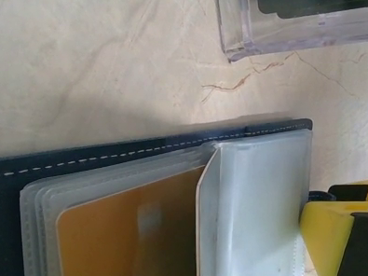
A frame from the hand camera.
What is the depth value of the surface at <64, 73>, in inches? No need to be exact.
approx. 4 inches
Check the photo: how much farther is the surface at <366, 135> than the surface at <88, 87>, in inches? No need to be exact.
approx. 7 inches
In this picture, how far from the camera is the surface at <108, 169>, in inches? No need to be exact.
approx. 4 inches
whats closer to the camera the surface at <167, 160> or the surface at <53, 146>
the surface at <53, 146>
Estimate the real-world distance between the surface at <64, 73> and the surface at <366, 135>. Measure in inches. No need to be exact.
approx. 10 inches
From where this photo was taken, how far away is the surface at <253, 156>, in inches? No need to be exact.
approx. 6 inches
